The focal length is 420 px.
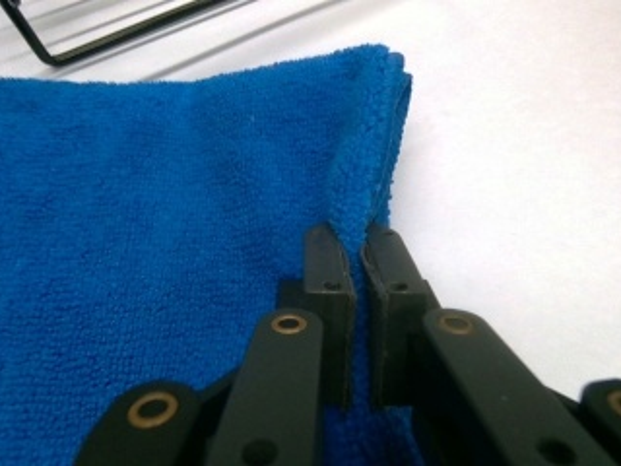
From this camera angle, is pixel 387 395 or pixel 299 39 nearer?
pixel 387 395

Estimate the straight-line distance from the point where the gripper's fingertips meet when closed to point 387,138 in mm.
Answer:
36

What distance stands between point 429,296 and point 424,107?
0.363ft

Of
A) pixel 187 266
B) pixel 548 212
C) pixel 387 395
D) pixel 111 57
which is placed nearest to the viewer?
pixel 387 395

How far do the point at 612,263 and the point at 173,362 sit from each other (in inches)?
5.58

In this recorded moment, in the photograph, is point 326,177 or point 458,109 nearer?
point 326,177

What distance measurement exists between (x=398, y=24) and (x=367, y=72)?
8.1 cm

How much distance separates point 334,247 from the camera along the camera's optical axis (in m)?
0.10

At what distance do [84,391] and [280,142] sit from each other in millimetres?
85

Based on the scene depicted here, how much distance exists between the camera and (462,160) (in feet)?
0.51

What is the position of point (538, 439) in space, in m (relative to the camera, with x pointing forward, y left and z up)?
(0.045, -0.025, -0.022)

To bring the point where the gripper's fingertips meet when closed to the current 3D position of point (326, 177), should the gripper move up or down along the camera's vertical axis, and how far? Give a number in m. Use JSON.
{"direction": "up", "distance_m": 0.023}

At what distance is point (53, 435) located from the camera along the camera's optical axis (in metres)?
0.09

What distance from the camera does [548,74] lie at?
178 millimetres

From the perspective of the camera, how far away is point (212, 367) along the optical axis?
101 millimetres

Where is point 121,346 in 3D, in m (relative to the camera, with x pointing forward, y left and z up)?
(0.102, 0.046, -0.028)

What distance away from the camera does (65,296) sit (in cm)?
10.9

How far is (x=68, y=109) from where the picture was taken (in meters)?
0.14

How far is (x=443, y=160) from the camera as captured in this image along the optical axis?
0.513 feet

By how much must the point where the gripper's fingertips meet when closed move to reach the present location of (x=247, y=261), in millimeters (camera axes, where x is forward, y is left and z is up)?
(3, 26, 0)

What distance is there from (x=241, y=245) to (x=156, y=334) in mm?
32

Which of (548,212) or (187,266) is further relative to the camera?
(548,212)

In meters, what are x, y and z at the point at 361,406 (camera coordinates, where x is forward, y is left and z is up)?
(0.087, -0.011, -0.036)

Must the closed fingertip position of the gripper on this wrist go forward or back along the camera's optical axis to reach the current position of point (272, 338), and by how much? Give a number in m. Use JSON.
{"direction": "back", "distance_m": 0.049}

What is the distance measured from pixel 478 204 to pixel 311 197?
2.57 inches

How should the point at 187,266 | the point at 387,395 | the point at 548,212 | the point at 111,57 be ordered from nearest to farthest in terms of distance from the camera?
1. the point at 387,395
2. the point at 187,266
3. the point at 548,212
4. the point at 111,57

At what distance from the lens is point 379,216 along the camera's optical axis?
11.9cm
